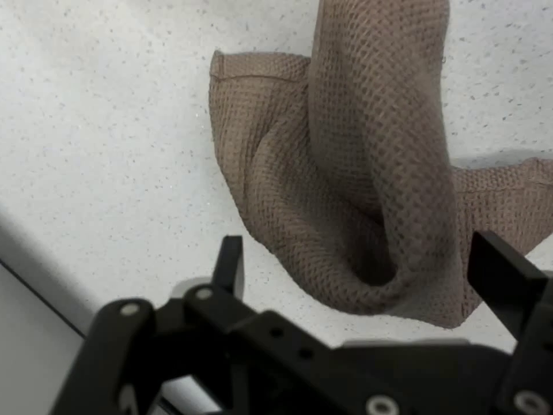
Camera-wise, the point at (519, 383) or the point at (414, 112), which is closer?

the point at (519, 383)

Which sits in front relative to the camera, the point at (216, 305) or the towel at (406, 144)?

the point at (216, 305)

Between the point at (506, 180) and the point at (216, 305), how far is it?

22.1 centimeters

